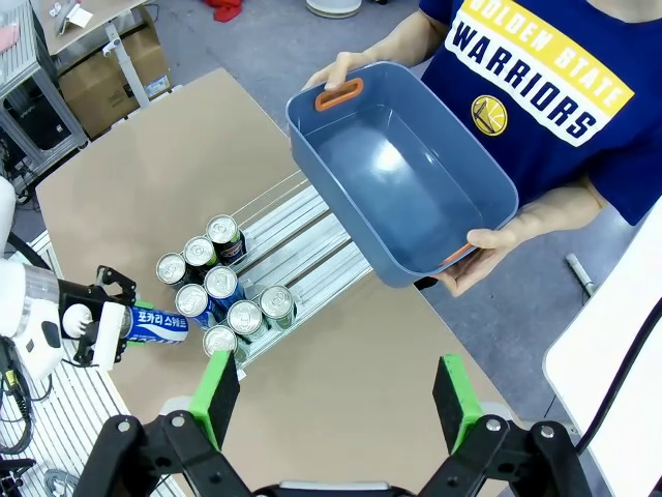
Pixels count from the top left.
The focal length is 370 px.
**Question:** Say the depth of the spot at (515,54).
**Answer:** 41.3 cm

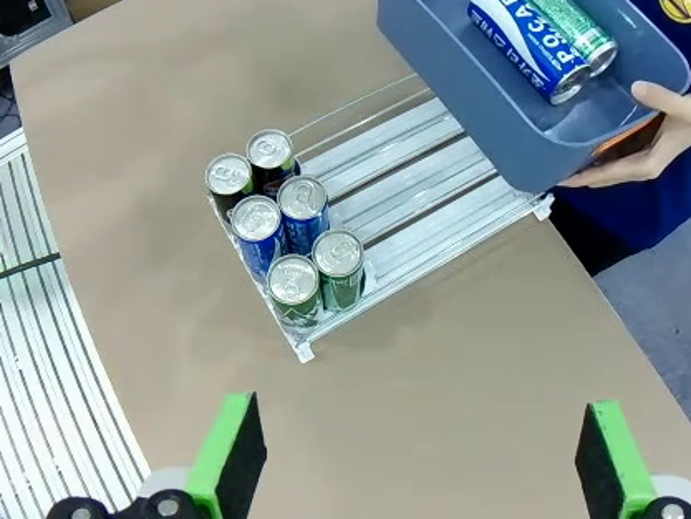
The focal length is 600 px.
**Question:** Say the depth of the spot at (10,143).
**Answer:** 97.2 cm

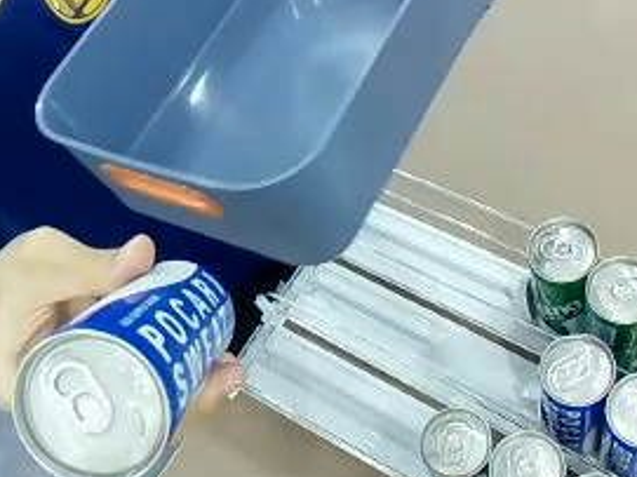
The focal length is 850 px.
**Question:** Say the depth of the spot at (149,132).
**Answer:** 59.6 cm

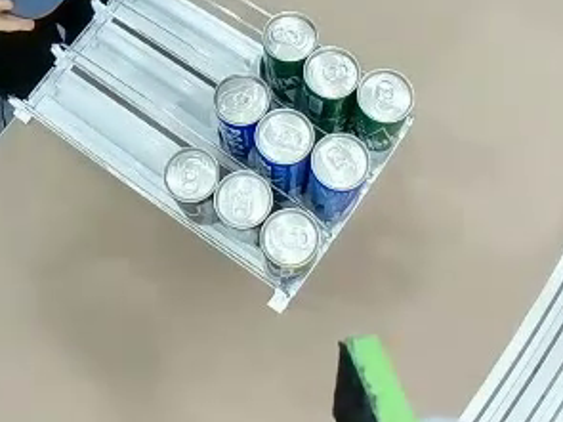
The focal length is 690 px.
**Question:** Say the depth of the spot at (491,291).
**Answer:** 71.3 cm

